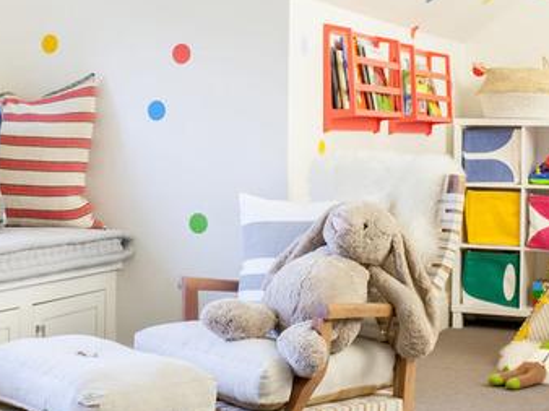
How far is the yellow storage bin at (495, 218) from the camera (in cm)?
511.7
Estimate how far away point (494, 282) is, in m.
5.090
